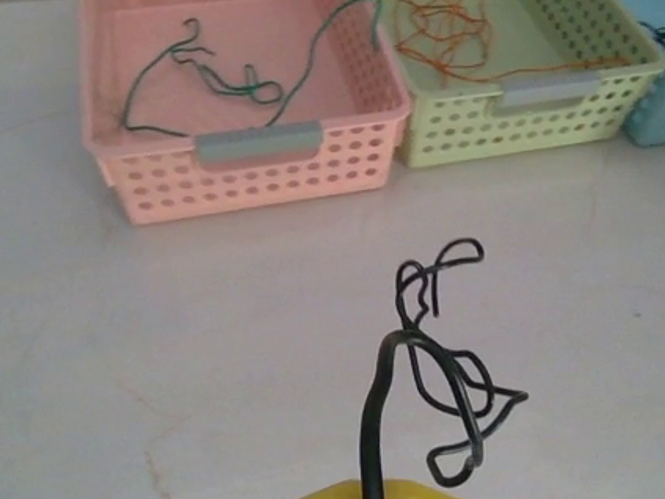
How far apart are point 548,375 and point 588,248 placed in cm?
11.8

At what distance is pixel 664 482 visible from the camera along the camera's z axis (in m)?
0.35

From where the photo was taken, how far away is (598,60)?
0.53 m

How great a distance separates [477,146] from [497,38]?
17.6 cm

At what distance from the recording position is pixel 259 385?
37.6 centimetres

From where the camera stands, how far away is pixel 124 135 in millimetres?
497

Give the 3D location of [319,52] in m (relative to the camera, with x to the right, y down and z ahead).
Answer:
(-0.011, -0.177, 0.567)

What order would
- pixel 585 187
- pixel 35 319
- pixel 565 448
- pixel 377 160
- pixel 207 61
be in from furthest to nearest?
pixel 207 61
pixel 585 187
pixel 377 160
pixel 35 319
pixel 565 448

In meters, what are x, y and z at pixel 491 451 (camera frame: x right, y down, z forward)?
(0.094, 0.120, 0.355)

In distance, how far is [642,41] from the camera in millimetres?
476

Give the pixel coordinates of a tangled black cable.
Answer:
(447,364)

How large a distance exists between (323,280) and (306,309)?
0.087ft

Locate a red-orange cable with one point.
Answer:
(447,29)

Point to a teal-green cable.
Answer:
(248, 88)

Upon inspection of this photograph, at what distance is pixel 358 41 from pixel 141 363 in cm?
29.7

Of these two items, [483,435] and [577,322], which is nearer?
[483,435]

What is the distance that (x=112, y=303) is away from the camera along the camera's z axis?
0.41 m

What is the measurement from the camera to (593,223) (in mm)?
466

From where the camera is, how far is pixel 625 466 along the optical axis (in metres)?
0.35

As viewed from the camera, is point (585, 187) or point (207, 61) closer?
point (585, 187)
